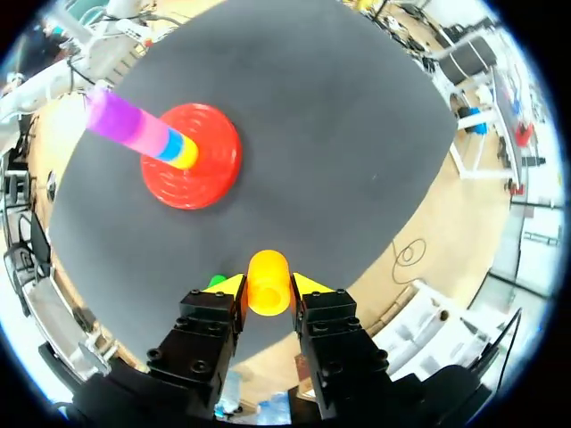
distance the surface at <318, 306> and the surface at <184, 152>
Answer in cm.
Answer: 23.1 cm.
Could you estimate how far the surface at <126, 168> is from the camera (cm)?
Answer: 28.1 cm.
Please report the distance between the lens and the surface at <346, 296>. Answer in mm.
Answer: 82 mm.
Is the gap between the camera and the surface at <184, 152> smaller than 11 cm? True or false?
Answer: False.
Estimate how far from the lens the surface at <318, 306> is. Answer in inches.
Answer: 3.0 in.
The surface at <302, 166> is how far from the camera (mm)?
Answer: 293 mm.
